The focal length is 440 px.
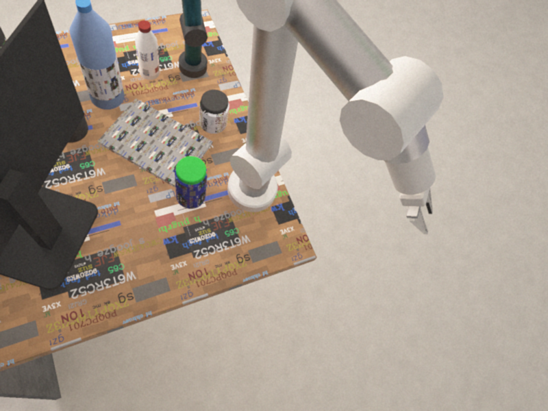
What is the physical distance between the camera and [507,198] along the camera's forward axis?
2302 millimetres

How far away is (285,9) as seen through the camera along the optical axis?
0.58m

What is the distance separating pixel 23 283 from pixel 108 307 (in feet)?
0.62

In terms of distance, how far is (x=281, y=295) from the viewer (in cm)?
188.6

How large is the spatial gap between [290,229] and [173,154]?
360 millimetres

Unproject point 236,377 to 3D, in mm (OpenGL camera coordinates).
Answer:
(-145, -667, -1722)

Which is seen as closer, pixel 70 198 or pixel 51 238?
pixel 51 238

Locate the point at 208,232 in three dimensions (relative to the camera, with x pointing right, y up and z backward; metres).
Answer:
(-0.161, -0.066, -1.092)

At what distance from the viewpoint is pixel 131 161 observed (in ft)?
3.70

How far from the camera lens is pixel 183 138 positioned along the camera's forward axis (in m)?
1.18

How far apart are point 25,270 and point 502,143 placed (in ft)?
7.81

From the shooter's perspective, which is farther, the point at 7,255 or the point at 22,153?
the point at 7,255

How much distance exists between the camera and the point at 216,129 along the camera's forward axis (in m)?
1.19

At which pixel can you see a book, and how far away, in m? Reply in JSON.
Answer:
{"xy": [153, 140], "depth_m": 1.157}

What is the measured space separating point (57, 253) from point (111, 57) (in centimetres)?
46.9

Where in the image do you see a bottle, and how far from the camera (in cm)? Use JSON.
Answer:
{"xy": [96, 57], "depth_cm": 100.8}

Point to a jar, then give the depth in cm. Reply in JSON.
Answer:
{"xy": [214, 111], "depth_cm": 111.8}

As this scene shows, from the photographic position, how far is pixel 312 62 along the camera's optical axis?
245.2cm

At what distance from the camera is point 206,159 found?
46.22 inches

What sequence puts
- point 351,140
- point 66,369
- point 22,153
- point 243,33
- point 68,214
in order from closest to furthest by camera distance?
point 351,140
point 22,153
point 68,214
point 66,369
point 243,33
